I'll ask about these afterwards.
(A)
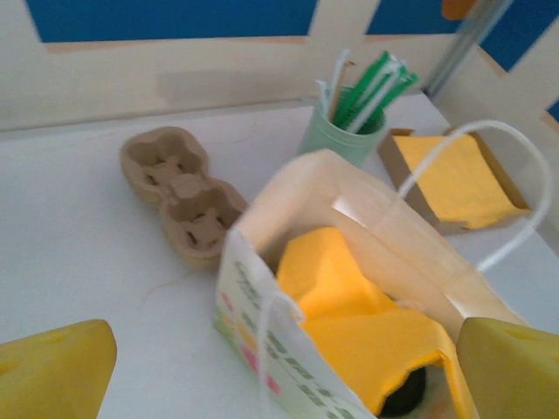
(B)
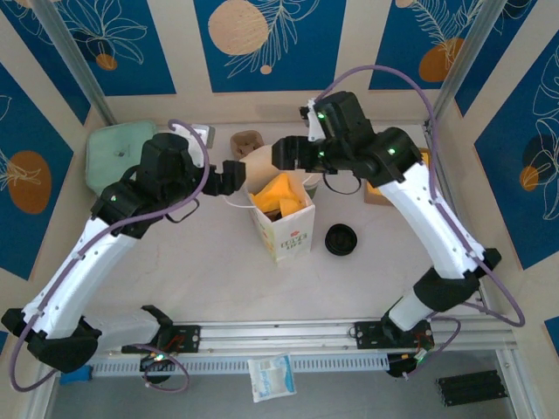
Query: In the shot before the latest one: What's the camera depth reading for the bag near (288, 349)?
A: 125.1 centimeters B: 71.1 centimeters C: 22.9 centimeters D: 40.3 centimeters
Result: C
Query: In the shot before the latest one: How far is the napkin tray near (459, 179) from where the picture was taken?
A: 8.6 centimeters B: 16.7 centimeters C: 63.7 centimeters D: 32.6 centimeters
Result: C
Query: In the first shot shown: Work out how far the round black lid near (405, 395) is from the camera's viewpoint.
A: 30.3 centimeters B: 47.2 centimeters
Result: A
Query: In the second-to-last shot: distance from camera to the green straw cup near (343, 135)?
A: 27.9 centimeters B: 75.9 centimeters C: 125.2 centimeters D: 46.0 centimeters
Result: D
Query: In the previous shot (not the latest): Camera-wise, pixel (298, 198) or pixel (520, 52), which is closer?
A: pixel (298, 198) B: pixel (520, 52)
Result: A
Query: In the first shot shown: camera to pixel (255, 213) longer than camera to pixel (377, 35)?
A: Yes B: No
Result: B
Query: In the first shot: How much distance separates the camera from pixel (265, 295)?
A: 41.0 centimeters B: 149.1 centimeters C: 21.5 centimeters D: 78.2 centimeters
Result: C
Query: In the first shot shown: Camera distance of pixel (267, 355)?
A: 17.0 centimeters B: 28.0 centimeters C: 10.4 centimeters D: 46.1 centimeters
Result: B
